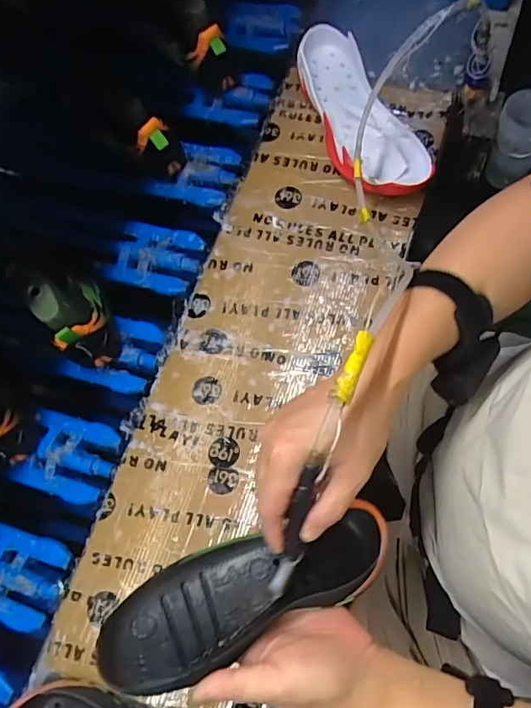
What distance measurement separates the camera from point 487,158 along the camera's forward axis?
684 mm

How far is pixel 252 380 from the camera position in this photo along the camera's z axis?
0.55m

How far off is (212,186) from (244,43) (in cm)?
24.9

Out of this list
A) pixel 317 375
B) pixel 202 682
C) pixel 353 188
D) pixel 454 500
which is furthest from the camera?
pixel 353 188

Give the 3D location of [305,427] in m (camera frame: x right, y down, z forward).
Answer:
(0.029, 0.050, 0.322)

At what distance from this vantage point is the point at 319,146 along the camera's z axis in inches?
25.11

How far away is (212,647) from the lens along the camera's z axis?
0.35 m

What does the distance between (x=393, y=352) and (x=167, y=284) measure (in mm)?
400

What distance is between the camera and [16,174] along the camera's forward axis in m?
0.86

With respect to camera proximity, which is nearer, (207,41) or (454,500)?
(454,500)

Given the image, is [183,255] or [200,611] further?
[183,255]

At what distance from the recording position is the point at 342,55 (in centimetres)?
62.9

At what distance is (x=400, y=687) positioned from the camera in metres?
0.33

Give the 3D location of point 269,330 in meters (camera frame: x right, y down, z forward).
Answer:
(0.010, -0.024, 0.570)

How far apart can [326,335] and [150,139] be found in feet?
1.03

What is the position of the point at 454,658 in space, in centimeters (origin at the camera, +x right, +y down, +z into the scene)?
(20.5, 33.1, 47.8)

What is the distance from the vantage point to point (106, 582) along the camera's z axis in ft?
1.65

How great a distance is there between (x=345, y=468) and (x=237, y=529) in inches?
8.52

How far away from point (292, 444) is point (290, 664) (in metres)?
0.16

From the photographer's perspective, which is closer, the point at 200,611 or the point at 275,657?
the point at 275,657

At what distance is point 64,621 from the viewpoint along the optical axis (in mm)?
495

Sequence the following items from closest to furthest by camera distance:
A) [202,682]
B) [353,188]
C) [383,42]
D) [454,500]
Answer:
[202,682] → [454,500] → [353,188] → [383,42]

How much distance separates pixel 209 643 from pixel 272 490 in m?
0.14
